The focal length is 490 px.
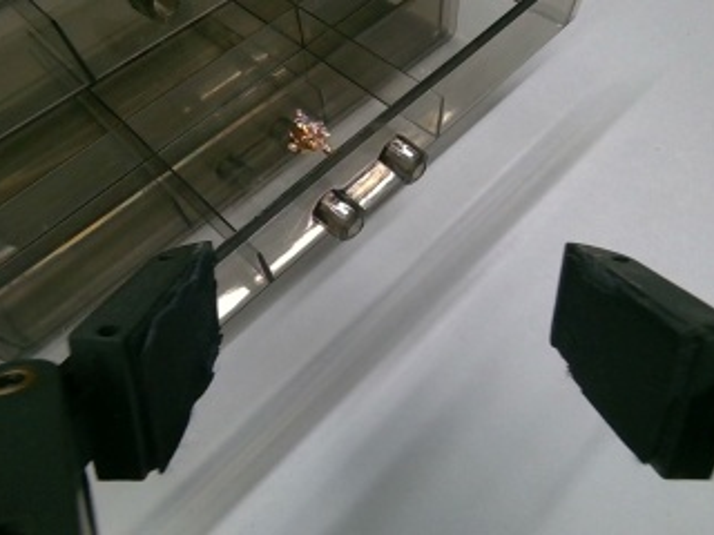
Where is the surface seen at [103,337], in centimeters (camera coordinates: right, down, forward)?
(-3.5, 1.0, 6.7)

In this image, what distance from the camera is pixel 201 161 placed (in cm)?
17.1

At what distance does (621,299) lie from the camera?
0.078 m

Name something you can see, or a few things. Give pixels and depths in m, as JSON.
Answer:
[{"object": "shiny metal handle", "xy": [369, 181], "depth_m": 0.132}]

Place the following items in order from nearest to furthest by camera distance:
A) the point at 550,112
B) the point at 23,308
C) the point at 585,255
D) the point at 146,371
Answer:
the point at 146,371
the point at 585,255
the point at 23,308
the point at 550,112

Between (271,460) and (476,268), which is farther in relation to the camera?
(476,268)

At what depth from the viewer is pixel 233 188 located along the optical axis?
186 mm

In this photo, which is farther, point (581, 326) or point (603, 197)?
point (603, 197)

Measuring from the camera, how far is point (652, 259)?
6.57 inches

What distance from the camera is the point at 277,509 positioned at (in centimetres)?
14.0

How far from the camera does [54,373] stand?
68 millimetres

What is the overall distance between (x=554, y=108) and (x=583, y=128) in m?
0.015

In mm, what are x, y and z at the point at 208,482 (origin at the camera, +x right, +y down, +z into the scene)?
(-45, 65, 145)

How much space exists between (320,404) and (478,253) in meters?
0.076

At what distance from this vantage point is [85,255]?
15.9cm

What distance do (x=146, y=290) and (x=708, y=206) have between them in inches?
7.50

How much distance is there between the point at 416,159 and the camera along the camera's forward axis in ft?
0.434

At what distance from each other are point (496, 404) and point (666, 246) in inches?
3.33
